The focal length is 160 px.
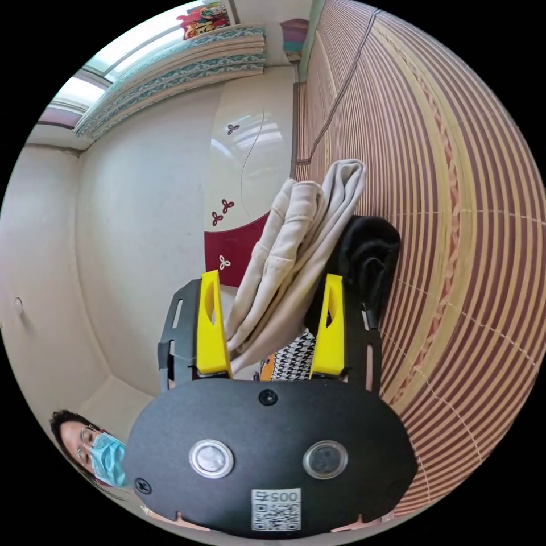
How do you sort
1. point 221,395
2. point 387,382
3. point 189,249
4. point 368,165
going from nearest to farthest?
point 221,395, point 387,382, point 368,165, point 189,249

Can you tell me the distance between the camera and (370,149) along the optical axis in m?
0.222

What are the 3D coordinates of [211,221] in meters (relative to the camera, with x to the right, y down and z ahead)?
(-0.450, -0.398, 1.070)

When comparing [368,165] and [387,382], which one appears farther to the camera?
[368,165]

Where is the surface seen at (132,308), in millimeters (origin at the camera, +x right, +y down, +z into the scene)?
(-1529, 347, 1305)

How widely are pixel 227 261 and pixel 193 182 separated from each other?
701 millimetres

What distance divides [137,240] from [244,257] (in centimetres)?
108.8

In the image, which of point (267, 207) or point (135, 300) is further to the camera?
point (135, 300)

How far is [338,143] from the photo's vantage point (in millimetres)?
380

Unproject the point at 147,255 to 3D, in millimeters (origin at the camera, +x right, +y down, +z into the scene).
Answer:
(-1157, -189, 1180)

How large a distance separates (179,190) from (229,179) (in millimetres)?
461

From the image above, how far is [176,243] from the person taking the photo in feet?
3.802

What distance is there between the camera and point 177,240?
1.152 metres

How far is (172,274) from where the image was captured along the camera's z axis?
48.00 inches

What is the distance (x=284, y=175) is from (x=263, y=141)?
1.039 feet

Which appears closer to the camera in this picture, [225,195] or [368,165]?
[368,165]

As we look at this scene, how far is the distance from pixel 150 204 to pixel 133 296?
94.4 centimetres

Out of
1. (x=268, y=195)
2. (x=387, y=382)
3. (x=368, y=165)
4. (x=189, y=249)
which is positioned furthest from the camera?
(x=189, y=249)

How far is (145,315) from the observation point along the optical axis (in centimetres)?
131.8

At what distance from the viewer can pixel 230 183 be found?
98.2 cm

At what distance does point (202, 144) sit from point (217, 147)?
0.560 ft

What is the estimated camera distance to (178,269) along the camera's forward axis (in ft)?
3.965

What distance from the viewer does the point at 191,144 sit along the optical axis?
0.947m
